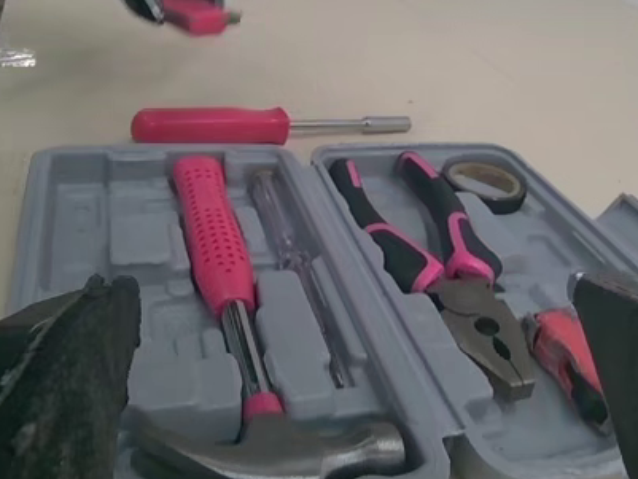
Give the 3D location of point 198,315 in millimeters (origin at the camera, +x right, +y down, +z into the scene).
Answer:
(-43, 27, 223)

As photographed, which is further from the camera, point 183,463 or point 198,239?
point 198,239

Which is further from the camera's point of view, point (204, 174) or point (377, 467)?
point (204, 174)

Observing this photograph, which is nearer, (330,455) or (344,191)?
(330,455)

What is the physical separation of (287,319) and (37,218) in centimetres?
10.4

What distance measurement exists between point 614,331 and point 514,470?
0.106 m

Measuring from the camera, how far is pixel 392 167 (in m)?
0.331

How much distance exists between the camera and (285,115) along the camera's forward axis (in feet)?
1.165

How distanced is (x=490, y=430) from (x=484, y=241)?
98 millimetres

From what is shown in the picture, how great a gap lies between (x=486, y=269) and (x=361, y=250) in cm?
5.0

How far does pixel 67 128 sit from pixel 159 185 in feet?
0.283

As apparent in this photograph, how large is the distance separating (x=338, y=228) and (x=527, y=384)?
0.098 metres

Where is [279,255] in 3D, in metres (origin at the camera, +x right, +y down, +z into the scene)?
(-0.016, 0.006, 0.255)

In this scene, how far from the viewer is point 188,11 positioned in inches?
10.53

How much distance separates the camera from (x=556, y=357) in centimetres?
22.2

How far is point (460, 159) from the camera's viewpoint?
0.338 m

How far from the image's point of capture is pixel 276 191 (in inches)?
11.50

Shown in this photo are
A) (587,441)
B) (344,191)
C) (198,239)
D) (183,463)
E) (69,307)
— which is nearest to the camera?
(69,307)

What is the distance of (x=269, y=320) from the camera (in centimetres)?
21.6

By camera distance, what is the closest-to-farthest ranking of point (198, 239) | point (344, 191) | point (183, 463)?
point (183, 463) < point (198, 239) < point (344, 191)

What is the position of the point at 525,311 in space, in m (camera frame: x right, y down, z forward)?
(0.082, 0.028, 0.246)

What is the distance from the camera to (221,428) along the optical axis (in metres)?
0.185

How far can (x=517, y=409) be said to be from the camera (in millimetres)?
206
